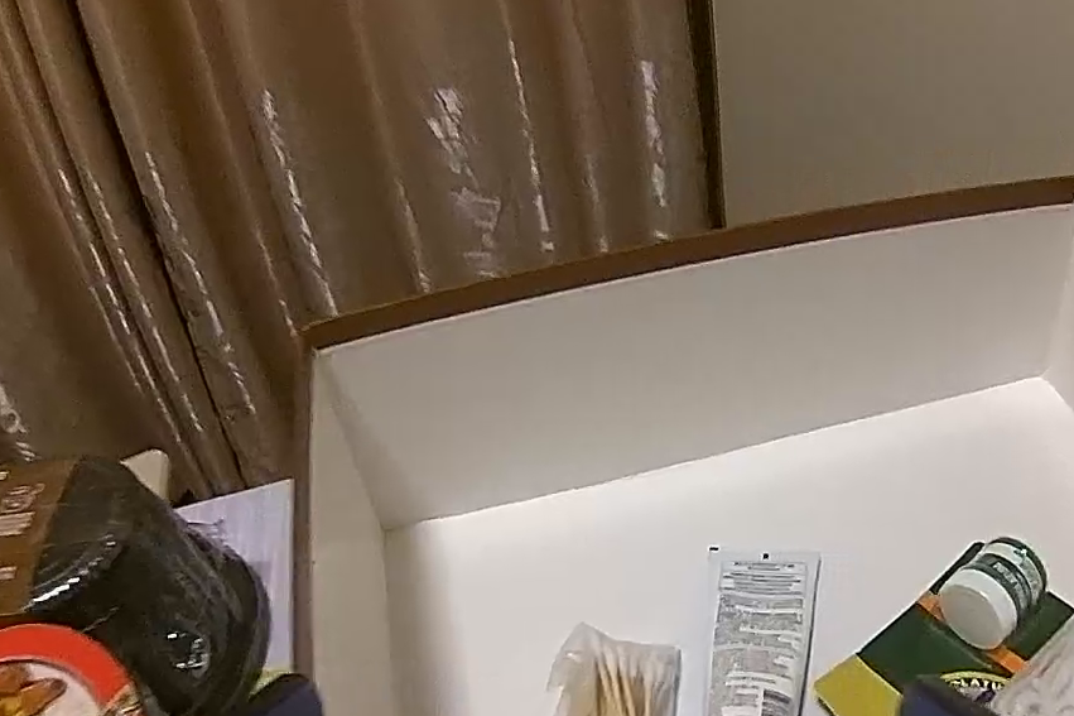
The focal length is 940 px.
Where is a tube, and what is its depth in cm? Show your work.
Position in the image: (751, 686)
Opposite edges: (706, 706), (800, 715)
Span in the image = √((800 − 706)² + (715 − 706)²) = 94 px
True span ≈ 3.3 cm
Depth = focal length × true span ÷ span in the image = 940 × 3.3 ÷ 94 = 33.0 cm
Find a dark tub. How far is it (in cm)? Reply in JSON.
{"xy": [51, 562], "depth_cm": 29.9}
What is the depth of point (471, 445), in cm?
39.4
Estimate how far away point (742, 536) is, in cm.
39.8
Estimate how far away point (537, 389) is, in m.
0.381
